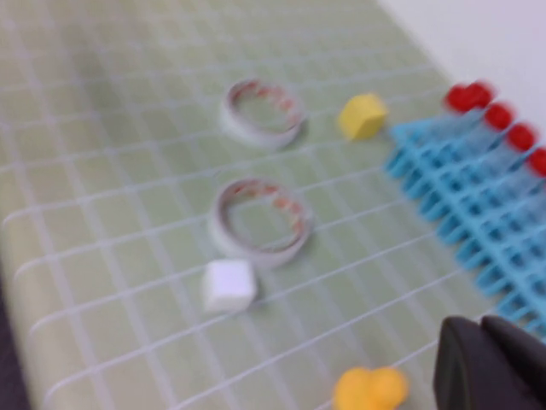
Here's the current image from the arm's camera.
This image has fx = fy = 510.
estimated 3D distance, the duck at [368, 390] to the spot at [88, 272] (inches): 9
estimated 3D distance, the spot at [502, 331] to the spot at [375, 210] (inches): 18
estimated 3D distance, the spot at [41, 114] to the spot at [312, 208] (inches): 11
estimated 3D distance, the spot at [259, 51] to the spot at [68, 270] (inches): 15
